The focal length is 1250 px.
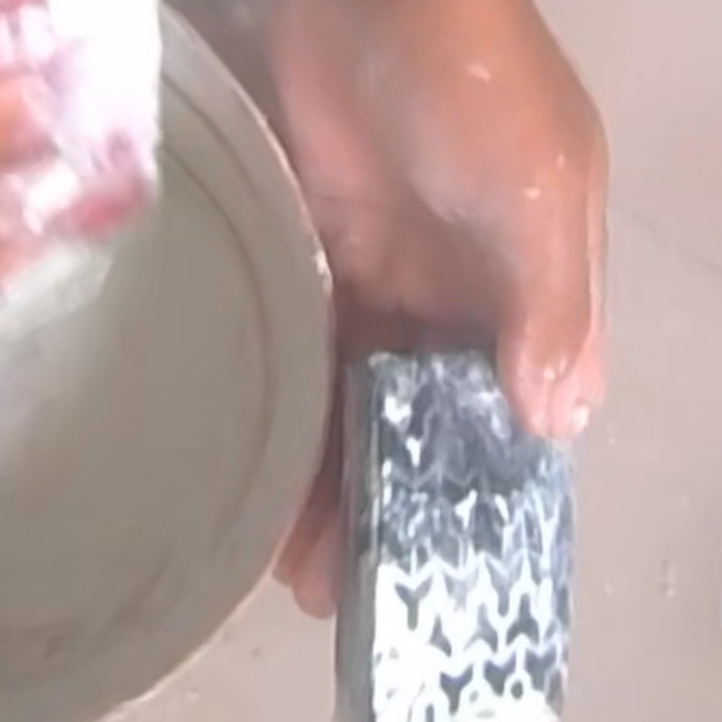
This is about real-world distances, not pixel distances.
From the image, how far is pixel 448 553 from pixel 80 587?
0.392 feet

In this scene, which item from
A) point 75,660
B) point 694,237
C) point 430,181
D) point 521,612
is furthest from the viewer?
point 694,237

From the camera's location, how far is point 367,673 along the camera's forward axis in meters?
0.27

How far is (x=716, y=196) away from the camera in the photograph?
381mm

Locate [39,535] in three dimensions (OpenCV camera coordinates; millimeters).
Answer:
(-88, 48, 348)

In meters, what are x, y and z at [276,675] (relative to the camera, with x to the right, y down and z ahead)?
(-0.023, 0.086, 0.351)

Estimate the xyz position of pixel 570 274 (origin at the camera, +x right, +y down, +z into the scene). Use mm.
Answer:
(45, -19, 271)

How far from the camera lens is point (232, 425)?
354 millimetres

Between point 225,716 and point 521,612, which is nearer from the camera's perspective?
point 521,612

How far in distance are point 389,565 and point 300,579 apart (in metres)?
0.03

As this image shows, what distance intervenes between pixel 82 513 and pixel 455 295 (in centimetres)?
12.8

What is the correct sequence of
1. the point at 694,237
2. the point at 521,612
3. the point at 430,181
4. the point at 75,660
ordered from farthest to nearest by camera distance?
the point at 694,237, the point at 75,660, the point at 521,612, the point at 430,181

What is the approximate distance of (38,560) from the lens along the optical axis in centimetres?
34.6

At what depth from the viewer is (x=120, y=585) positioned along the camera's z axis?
346 mm

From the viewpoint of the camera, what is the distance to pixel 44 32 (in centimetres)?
23.8

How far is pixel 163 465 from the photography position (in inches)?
13.87

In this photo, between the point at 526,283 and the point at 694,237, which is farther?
the point at 694,237

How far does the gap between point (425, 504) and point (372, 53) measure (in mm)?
97

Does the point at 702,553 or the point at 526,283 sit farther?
the point at 702,553

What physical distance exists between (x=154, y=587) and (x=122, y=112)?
13.4 centimetres

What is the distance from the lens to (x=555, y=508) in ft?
0.98

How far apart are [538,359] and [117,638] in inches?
5.72

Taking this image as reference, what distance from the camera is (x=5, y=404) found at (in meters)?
0.35
